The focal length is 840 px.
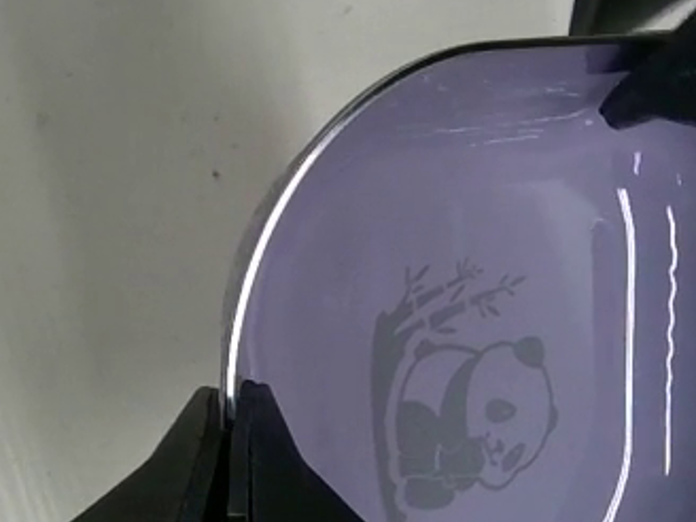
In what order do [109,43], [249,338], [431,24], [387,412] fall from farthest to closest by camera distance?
[431,24]
[109,43]
[387,412]
[249,338]

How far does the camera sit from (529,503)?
0.639 feet

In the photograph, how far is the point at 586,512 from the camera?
203 millimetres

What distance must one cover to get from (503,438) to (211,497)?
0.11m

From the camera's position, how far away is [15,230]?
0.24 m

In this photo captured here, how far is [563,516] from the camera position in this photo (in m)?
0.20

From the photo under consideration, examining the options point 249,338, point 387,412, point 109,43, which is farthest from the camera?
point 109,43

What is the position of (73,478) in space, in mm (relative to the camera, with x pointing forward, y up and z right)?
(249, -67, -85)

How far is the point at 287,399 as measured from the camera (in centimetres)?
15.9

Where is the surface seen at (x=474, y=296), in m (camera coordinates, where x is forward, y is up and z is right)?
(0.181, -0.008, 0.026)

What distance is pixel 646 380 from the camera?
20.5 centimetres

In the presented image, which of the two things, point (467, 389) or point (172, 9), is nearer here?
point (467, 389)

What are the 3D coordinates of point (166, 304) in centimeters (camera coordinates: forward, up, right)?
(26.2, -1.4, -5.8)

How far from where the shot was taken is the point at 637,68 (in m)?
0.15

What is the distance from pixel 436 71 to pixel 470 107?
0.02 m

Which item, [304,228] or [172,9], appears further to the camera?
[172,9]

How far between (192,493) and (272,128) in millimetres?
199

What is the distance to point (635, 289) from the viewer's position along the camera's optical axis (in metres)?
0.20

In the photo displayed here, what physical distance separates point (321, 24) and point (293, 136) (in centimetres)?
3.9

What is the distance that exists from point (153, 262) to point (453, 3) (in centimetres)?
14.6

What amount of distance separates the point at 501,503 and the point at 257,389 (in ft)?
0.26

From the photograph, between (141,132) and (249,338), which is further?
(141,132)

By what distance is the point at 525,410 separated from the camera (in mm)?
192
